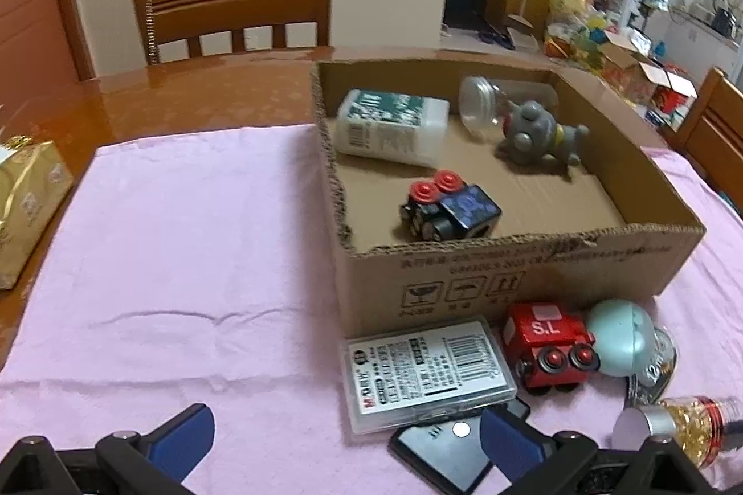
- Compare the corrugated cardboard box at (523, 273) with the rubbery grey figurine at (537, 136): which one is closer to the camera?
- the corrugated cardboard box
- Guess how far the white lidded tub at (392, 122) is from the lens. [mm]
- approx. 290 mm
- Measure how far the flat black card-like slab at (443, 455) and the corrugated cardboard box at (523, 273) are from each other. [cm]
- approx. 10.3 cm
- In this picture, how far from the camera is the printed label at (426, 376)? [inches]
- approx. 8.3 in
